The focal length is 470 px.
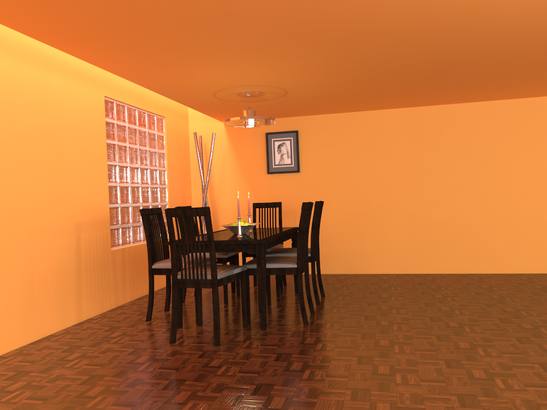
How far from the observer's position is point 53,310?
3.14 m

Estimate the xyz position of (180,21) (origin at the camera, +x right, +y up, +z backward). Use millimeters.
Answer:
(-455, 896, -2312)

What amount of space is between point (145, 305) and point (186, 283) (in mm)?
1260

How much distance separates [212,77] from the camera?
3382mm

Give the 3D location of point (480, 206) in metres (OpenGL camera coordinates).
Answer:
(2.07, -0.01, -4.73)

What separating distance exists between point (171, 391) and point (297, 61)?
209cm

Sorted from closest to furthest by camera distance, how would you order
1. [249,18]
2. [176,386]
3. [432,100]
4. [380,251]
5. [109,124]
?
[176,386]
[249,18]
[109,124]
[432,100]
[380,251]

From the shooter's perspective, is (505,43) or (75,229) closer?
(505,43)

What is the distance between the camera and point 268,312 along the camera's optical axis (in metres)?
3.49

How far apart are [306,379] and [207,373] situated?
1.58 feet

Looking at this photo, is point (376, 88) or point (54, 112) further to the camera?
point (376, 88)

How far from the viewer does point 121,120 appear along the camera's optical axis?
4.07 meters

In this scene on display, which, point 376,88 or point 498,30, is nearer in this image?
point 498,30

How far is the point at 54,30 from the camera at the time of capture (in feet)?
7.76

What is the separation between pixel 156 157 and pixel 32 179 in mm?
1741

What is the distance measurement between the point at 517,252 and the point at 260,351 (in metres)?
3.24

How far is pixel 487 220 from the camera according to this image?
186 inches

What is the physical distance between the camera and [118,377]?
228 cm

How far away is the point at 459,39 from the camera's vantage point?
108 inches

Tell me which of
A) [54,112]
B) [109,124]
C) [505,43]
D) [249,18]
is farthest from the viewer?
[109,124]

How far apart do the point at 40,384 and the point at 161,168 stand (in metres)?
2.82

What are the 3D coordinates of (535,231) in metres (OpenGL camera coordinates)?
(2.55, -0.26, -4.62)

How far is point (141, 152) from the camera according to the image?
4402 mm
